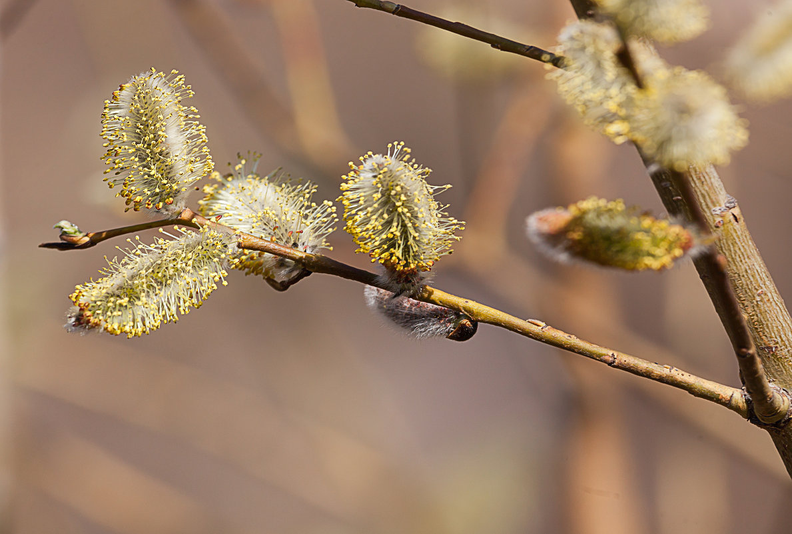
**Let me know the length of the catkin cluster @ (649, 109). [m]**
0.032 meters

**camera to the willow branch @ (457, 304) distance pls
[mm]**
160 millimeters

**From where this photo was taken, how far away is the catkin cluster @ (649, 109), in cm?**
12.1 centimeters

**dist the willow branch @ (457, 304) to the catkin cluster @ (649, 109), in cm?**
5.7 centimeters

